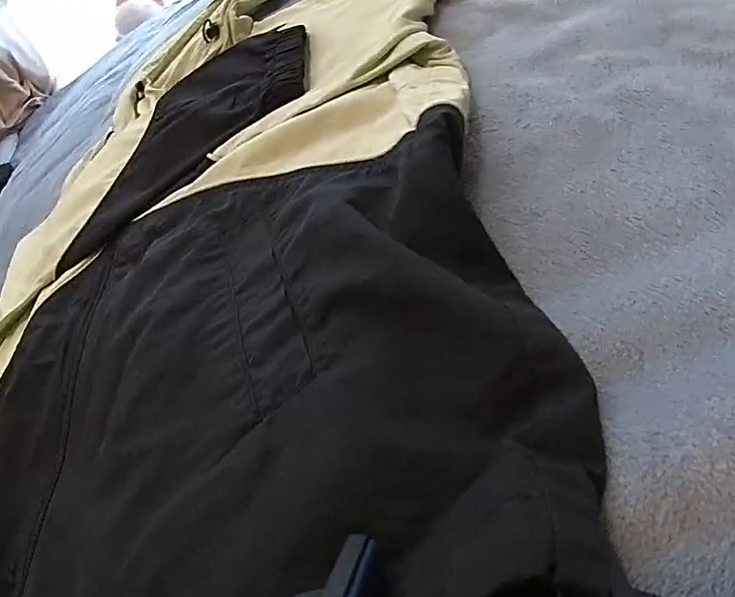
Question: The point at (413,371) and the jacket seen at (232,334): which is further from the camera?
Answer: the jacket seen at (232,334)

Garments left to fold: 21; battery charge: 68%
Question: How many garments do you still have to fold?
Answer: I have 21 garments left to fold.

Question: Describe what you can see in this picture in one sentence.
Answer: A black and pale yellow jacket is laid out on a soft, fuzzy grey blanket, with part of a dark gripper showing at the bottom edge.

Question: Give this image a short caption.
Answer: Two-tone jacket on a fuzzy blanket

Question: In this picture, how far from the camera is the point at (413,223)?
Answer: 18.5 centimetres

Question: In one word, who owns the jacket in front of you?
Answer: Unknown

